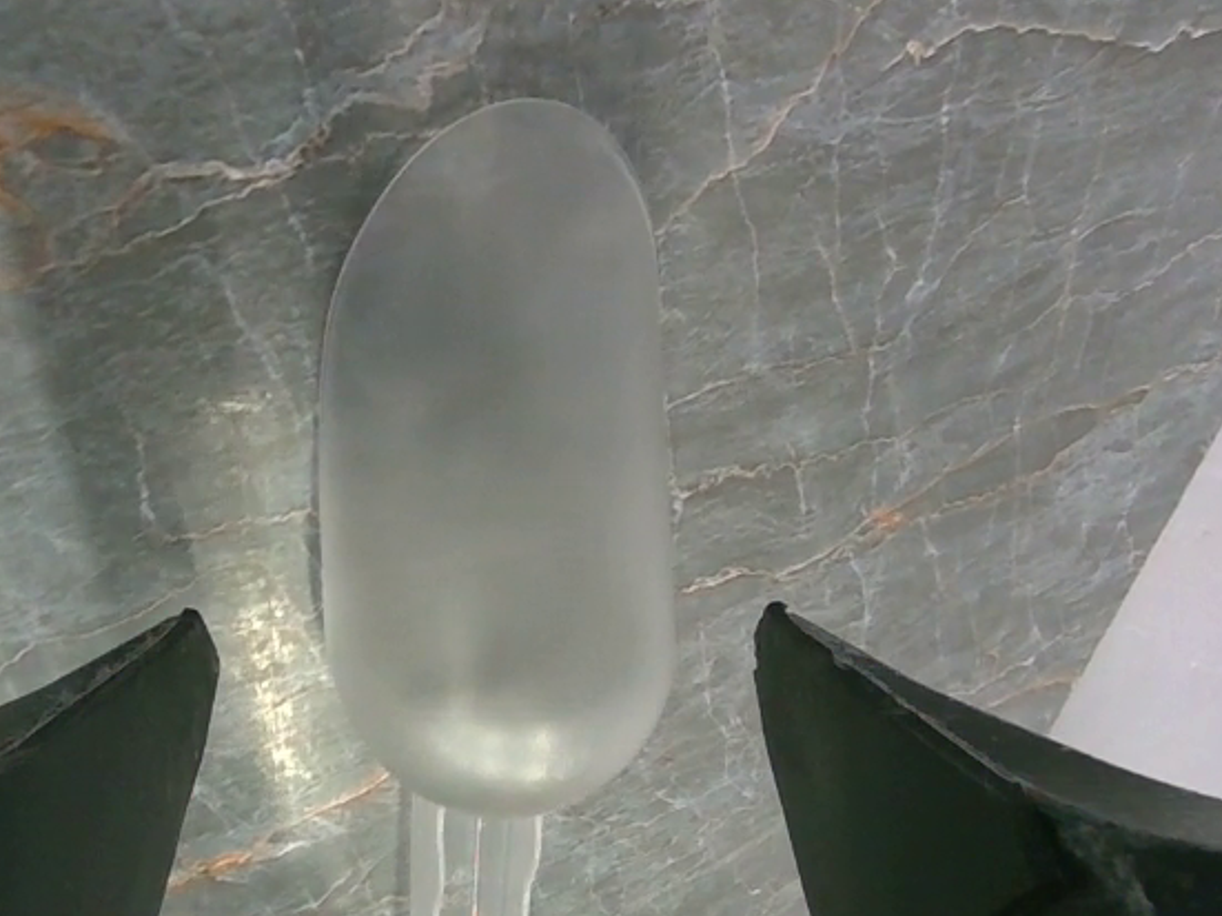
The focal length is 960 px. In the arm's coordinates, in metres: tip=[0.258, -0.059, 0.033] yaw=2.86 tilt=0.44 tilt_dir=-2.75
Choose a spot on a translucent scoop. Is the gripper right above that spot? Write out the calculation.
Translucent scoop: pixel (493, 404)
Going straight down, the gripper lands at: (430, 535)
Offset right in the image ≈ 0.012 m
Offset up in the image ≈ 0.024 m
Image right, in the arm's axes = (cos(yaw), sin(yaw)) = (cos(2.86), sin(2.86)) = (-0.961, 0.278)
Image up, in the arm's axes = (-sin(yaw), cos(yaw)) = (-0.278, -0.961)
Move = offset right × image right + offset up × image up = 0.012 × (-0.961, 0.278) + 0.024 × (-0.278, -0.961) = (-0.018, -0.020) m
Goal = tip + move = (0.258, -0.059) + (-0.018, -0.020) = (0.240, -0.079) m
Length of the move = √((-0.018)² + (-0.020)²) = 0.027 m
Lined up (within 0.02 m)? 0.027 ≥ 0.02, so no
